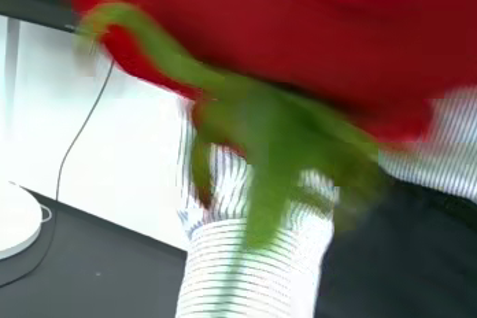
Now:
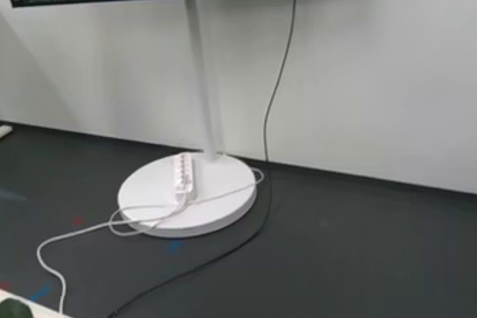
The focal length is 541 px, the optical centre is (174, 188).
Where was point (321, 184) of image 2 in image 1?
[104, 235]
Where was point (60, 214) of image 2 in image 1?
out of view
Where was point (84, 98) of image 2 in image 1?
out of view
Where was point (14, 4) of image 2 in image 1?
out of view
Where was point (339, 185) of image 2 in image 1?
[121, 240]
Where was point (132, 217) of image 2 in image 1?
out of view
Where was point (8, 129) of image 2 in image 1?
out of view
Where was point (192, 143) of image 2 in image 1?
out of view
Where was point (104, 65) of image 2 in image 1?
out of view
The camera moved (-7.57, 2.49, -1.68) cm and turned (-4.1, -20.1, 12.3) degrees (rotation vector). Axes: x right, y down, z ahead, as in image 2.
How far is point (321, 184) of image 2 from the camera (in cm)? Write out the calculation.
Same point in image 1: (104, 235)
Lens distortion: small
With the camera's turn undone = (104, 235) rotated by (4.1, 20.1, -12.3) degrees = (302, 190)
Shift in x = 302 - 321 = -19 px
Pixels from centre = 302 - 174 = 128 px
Depth = (focal length · move right - pixels from centre · move ahead) / shift = (541 · (-7.57) - 128 · (-1.68)) / (-19) = (-4095.37 - (-215.04)) / (-19) = -3880.33 / (-19) = 204.2 cm
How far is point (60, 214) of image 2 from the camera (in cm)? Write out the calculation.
Same point in image 1: out of view, so can't triangulate
Estimated depth ≈ 217.3 cm
